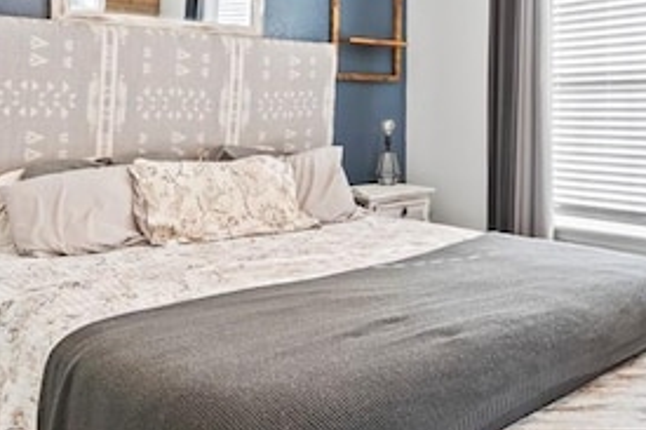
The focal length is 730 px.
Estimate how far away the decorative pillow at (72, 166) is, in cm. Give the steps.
Edge pixels: (20, 175), (112, 160)
Physical span ~ 39.1 cm
Apparent span = sqrt((112 - 20)**2 + (175 - 160)**2) = 93 px
Depth = focal length * physical span / apparent span = 730 * 39.1 / 93 = 306.9 cm
